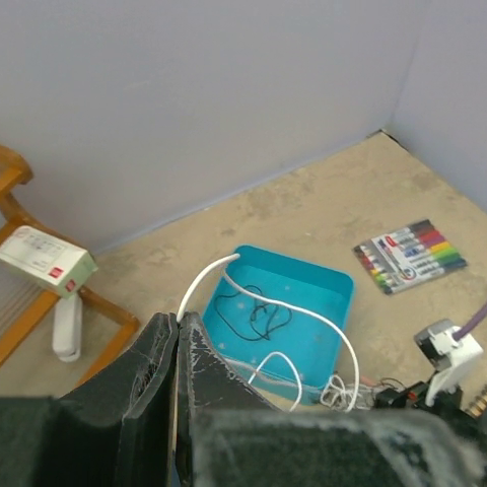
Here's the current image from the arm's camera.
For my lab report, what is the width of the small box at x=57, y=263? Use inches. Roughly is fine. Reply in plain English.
The estimated width of the small box at x=57, y=263 is 2 inches.

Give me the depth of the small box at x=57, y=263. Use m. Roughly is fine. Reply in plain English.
The depth of the small box at x=57, y=263 is 0.50 metres.

